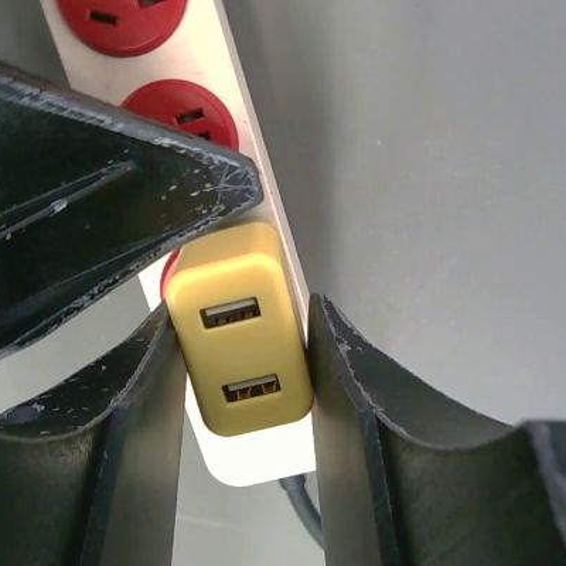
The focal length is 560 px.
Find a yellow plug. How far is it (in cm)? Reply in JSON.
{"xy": [228, 297], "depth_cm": 12.4}
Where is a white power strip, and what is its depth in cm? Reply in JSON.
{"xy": [200, 53], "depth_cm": 15.4}
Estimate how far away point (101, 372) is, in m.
0.092
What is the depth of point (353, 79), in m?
0.177
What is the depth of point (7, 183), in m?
0.119
